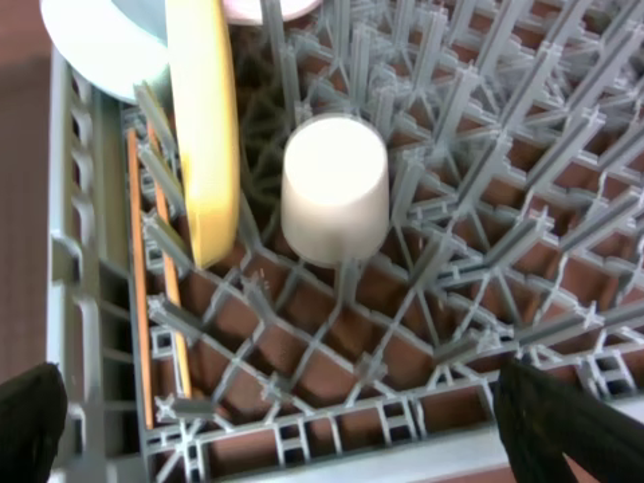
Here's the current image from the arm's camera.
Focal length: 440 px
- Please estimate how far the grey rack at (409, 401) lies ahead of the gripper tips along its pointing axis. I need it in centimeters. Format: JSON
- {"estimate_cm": 14.1}
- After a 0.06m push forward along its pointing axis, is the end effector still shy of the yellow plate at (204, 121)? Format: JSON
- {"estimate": true}
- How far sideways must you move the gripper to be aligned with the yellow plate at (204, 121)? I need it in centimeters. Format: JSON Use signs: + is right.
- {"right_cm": -2.9}
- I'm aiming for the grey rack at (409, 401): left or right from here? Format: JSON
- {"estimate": "right"}
